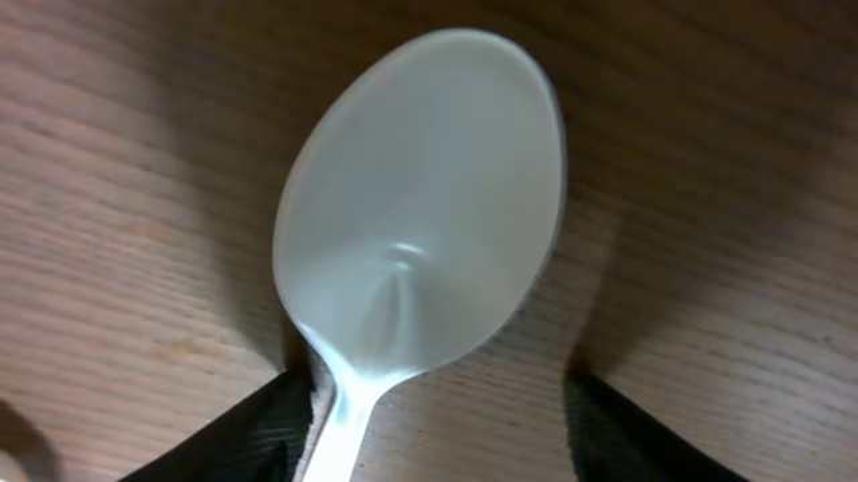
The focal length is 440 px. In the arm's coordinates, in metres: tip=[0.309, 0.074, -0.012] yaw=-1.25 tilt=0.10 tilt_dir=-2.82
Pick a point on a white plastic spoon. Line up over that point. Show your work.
White plastic spoon: pixel (422, 228)
Spot straight below the gripper: (427, 389)
Offset right in the picture ≈ -0.001 m
Offset up in the picture ≈ 0.045 m
Picture right, in the arm's axes = (cos(yaw), sin(yaw)) = (cos(-1.25), sin(-1.25)) = (0.315, -0.949)
Picture up, in the arm's axes = (-sin(yaw), cos(yaw)) = (0.949, 0.315)
Move = offset right · picture right + offset up · picture up = -0.001 · (0.315, -0.949) + 0.045 · (0.949, 0.315) = (0.042, 0.015) m
Target = tip + move = (0.309, 0.074) + (0.042, 0.015) = (0.351, 0.089) m
Distance to move = √(0.042² + 0.015²) = 0.045 m
Already lined up (within 0.02 m)? 0.045 ≥ 0.02, so no
